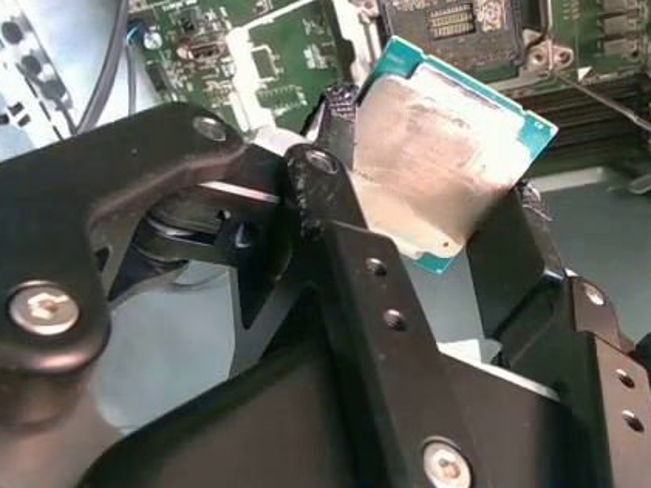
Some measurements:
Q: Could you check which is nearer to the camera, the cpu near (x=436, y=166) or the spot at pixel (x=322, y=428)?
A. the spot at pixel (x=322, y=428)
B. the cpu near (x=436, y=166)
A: A
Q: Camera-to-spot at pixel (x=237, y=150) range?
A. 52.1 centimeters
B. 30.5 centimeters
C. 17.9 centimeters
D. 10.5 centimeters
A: D
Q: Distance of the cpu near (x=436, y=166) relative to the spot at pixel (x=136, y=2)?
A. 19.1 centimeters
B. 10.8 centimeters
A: A
